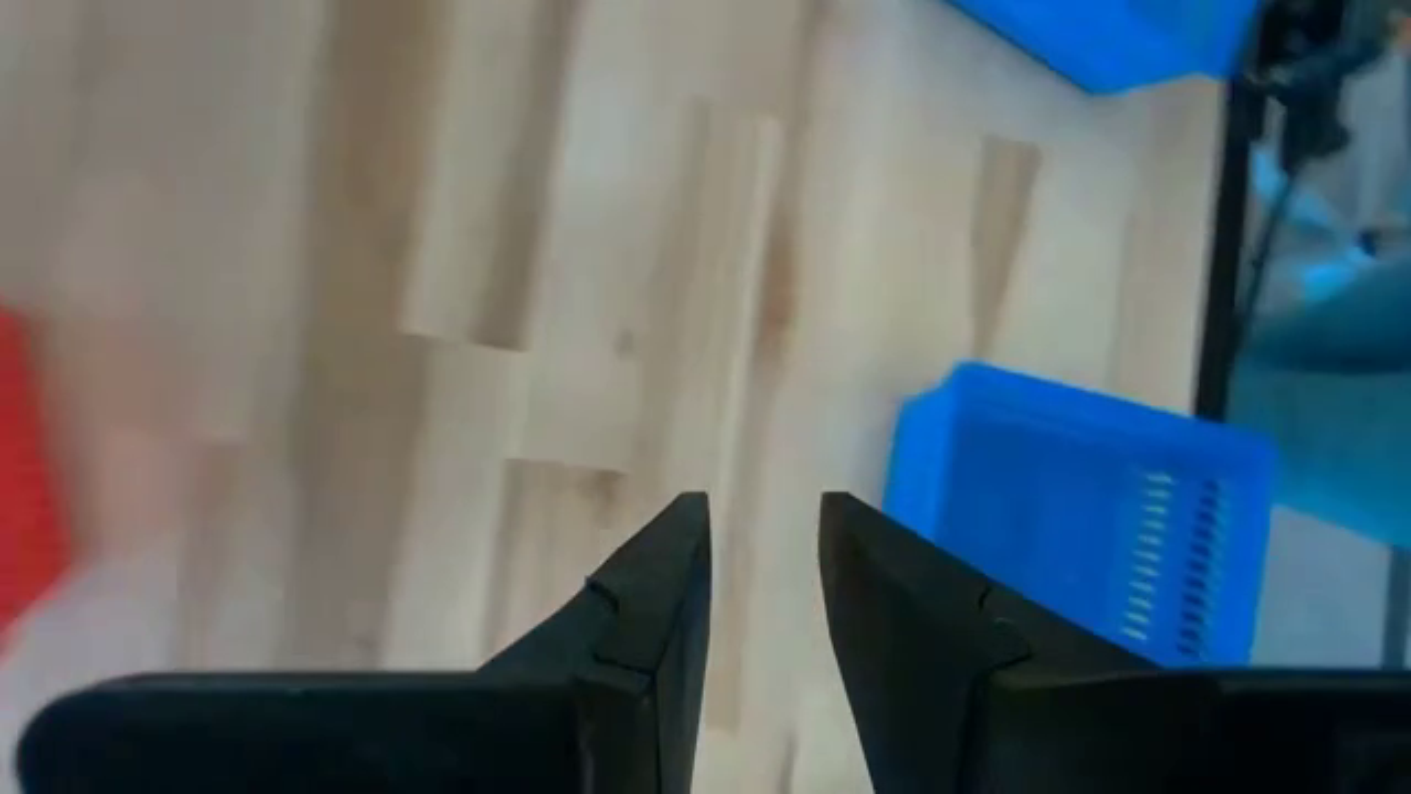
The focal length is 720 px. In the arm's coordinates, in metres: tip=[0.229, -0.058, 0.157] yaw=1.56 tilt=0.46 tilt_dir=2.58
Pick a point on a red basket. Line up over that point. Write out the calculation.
Red basket: pixel (31, 526)
Where the gripper would land: (626, 468)
Error right in the picture ≈ -0.192 m
Error up in the picture ≈ -0.015 m
Picture right, in the arm's axes = (cos(yaw), sin(yaw)) = (cos(1.56), sin(1.56)) = (0.011, 1.000)
Picture up, in the arm's axes = (-sin(yaw), cos(yaw)) = (-1.000, 0.011)
Move = error right * picture right + error up * picture up = -0.192 * (0.011, 1.000) + (-0.015) * (-1.000, 0.011) = (0.013, -0.192) m
Target = tip + move = (0.229, -0.058) + (0.013, -0.192) = (0.242, -0.250) m
Length of the move = sqrt(0.013^2 + (-0.192)^2) = 0.192 m
Lined up before the move (within 0.02 m)? 0.192 >= 0.02, so no
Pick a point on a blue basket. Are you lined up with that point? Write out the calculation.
Blue basket: pixel (1094, 495)
Where the gripper would land: (626, 468)
Error right in the picture ≈ 0.221 m
Error up in the picture ≈ -0.016 m
Picture right, in the arm's axes = (cos(yaw), sin(yaw)) = (cos(1.56), sin(1.56)) = (0.011, 1.000)
Picture up, in the arm's axes = (-sin(yaw), cos(yaw)) = (-1.000, 0.011)
Move = error right * picture right + error up * picture up = 0.221 * (0.011, 1.000) + (-0.016) * (-1.000, 0.011) = (0.018, 0.221) m
Target = tip + move = (0.229, -0.058) + (0.018, 0.221) = (0.247, 0.163) m
Length of the move = sqrt(0.018^2 + 0.221^2) = 0.222 m
Lined up (within 0.02 m)? 0.222 >= 0.02, so no
